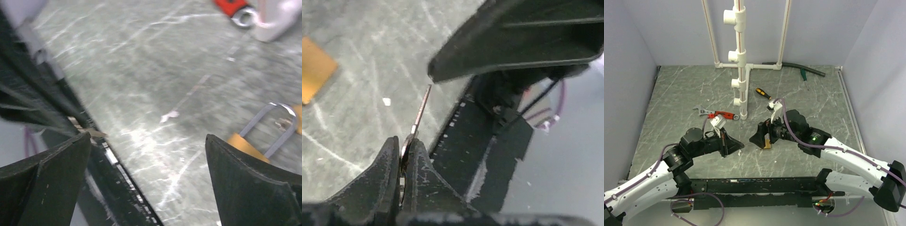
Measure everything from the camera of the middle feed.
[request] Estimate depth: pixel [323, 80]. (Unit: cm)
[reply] 31.5cm
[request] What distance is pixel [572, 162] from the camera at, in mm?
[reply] 567mm
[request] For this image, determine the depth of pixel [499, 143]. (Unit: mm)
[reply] 463mm
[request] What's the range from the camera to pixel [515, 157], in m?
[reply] 0.475m
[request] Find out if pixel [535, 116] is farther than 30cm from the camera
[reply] yes
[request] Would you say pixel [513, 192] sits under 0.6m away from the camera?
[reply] yes
